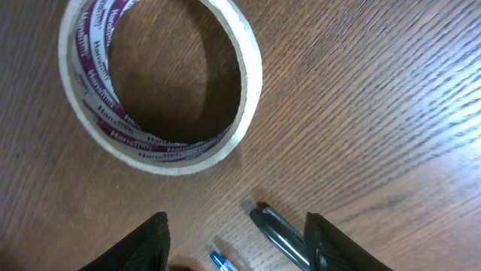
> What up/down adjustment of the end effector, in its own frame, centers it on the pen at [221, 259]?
You'd move 7.3 cm down.
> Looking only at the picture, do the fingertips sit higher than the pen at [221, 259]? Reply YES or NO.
YES.
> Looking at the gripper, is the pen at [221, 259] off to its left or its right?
The pen at [221, 259]? left.
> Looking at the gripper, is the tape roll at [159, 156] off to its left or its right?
The tape roll at [159, 156]? left.
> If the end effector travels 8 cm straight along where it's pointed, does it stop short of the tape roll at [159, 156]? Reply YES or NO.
NO
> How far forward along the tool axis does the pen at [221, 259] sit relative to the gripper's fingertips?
Roughly 4.2 cm ahead of the tips.
